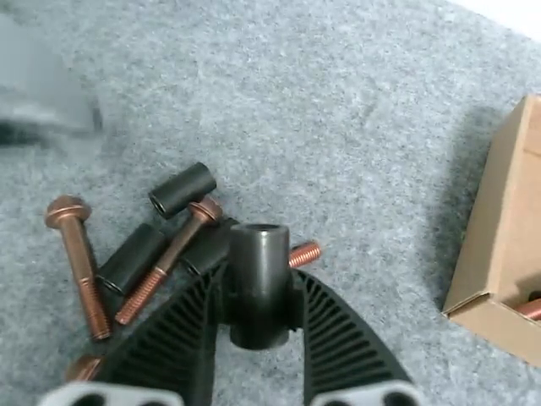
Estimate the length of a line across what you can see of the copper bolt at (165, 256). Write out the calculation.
True size ≈ 7.1 cm
Edge pixels: (115, 316), (213, 200)
Size in pixels = √((213 - 115)² + (316 - 200)²) = 152 px
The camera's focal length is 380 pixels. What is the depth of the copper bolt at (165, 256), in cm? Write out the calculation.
Distance from the camera = focal length · true size / size in pixels = 380 · 7.1 / 152 = 17.8 cm
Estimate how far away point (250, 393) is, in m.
0.168
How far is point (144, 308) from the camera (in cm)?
18.2
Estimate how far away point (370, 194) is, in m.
0.232
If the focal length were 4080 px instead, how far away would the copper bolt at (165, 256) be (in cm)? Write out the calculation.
Distance from the camera = focal length · true size / size in pixels = 4080 · 7.1 / 152 = 190.6 cm
